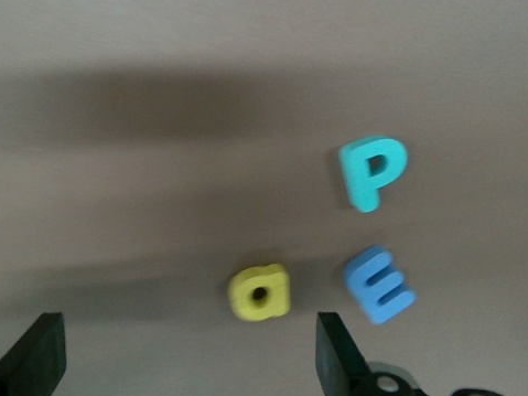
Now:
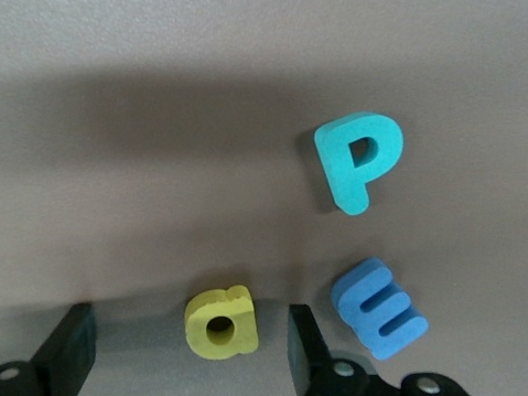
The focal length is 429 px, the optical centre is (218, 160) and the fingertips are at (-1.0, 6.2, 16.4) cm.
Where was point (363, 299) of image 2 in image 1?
[367, 276]
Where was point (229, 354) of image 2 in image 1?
[266, 316]
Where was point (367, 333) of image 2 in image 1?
[369, 302]
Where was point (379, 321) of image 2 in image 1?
[378, 294]
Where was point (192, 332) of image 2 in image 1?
[237, 299]
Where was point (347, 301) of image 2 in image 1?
[355, 278]
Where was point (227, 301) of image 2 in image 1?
[265, 276]
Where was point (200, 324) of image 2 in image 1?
[244, 293]
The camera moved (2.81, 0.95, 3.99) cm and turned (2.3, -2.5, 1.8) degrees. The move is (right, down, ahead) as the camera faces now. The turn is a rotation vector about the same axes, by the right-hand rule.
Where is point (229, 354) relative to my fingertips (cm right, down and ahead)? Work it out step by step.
Match in image 1: (266, 316)
Lens distortion: small
Corrected for the turn = (266, 316) rotated by (-2.3, 2.5, -1.8) degrees = (291, 335)
Shift in x = 291 − 229 = 62 px
Pixels from centre = 291 − 218 = 73 px
Depth = (focal length × move right − pixels from centre × move ahead) ÷ shift = (429 × 2.81 − 73 × 3.99) ÷ 62 = (1205.49 − 291.27) ÷ 62 = 914.22 ÷ 62 = 14.7 cm
Right of the camera = (x − centre x) × depth ÷ focal length = (229 − 218) × 14.7 ÷ 429 = 0.4 cm
Down from the camera = (y − centre y) × depth ÷ focal length = (354 − 160) × 14.7 ÷ 429 = 6.6 cm
From the fingertips = (right, down, depth) − fingertips = (0.4, 6.6, 14.7) − (-1.0, 6.2, 16.4) = (1.4, 0.4, -1.7) cm
Between the fingers? yes
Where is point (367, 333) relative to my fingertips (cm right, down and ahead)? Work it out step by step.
Match in image 1: (369, 302)
Lens distortion: small
Corrected for the turn = (369, 302) rotated by (-2.3, 2.5, -1.8) degrees = (398, 319)
Shift in x = 398 − 367 = 31 px
Pixels from centre = 398 − 218 = 180 px
Depth = (focal length × move right − pixels from centre × move ahead) ÷ shift = (429 × 2.81 − 180 × 3.99) ÷ 31 = (1205.49 − 718.2) ÷ 31 = 487.29 ÷ 31 = 15.7 cm
Right of the camera = (x − centre x) × depth ÷ focal length = (367 − 218) × 15.7 ÷ 429 = 5.5 cm
Down from the camera = (y − centre y) × depth ÷ focal length = (333 − 160) × 15.7 ÷ 429 = 6.3 cm
From the fingertips = (right, down, depth) − fingertips = (5.5, 6.3, 15.7) − (-1.0, 6.2, 16.4) = (6.5, 0.1, -0.7) cm
Between the fingers? no
